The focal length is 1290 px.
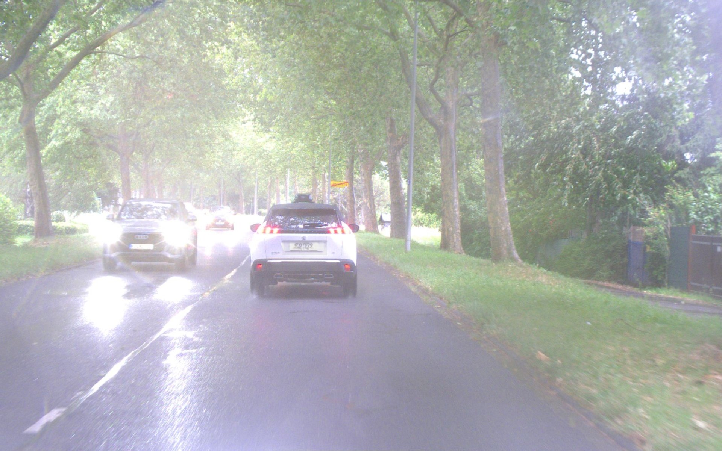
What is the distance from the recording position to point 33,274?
80.6 feet

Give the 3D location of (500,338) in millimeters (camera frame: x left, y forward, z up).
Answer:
(-1586, 14400, -1303)

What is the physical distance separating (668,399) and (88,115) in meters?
61.9

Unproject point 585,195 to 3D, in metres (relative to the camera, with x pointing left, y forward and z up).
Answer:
(-7.77, 44.08, 0.88)

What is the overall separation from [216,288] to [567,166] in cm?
2627

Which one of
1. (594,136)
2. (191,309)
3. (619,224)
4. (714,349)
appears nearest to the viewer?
(714,349)

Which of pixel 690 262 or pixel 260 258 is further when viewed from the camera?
pixel 690 262

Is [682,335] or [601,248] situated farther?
[601,248]

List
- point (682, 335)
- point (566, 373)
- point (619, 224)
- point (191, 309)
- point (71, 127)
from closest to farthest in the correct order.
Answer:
point (566, 373) < point (682, 335) < point (191, 309) < point (619, 224) < point (71, 127)

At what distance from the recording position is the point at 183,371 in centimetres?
1139

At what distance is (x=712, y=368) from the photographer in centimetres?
1113

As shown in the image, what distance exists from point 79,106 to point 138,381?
59.6m

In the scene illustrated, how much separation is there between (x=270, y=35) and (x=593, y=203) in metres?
13.0

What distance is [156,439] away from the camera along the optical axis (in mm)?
8159

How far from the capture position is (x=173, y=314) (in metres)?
16.9

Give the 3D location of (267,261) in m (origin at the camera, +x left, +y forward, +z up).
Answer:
(1.42, 20.24, -0.64)

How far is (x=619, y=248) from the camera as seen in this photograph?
43288 mm

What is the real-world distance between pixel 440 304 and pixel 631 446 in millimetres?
11359

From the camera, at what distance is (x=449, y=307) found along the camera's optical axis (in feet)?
60.5

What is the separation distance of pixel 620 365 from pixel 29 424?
4.96 metres

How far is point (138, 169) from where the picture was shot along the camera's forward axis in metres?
77.4

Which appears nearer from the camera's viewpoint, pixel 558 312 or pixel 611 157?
pixel 558 312

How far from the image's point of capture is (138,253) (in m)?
29.4
